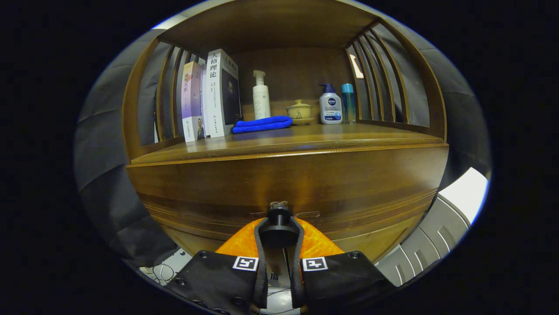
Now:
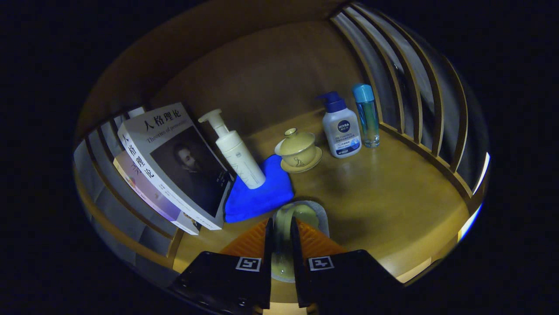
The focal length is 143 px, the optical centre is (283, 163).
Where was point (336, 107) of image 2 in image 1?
[329, 90]
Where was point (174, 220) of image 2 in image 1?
[189, 117]
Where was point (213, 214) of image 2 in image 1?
[225, 122]
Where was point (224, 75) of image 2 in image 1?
[271, 63]
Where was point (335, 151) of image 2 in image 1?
[324, 116]
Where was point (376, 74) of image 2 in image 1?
[360, 84]
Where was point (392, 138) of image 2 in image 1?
[366, 124]
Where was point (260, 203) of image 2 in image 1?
[267, 123]
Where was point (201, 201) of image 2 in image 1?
[225, 110]
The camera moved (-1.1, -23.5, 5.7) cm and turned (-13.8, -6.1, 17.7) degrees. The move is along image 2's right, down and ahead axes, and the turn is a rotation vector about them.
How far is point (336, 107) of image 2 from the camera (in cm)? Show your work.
Match in image 1: (329, 90)
Lens distortion: too large to triangulate
Depth: about 19.8 cm
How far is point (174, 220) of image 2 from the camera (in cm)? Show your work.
Match in image 1: (189, 117)
Lens distortion: too large to triangulate
Depth: about 18.8 cm
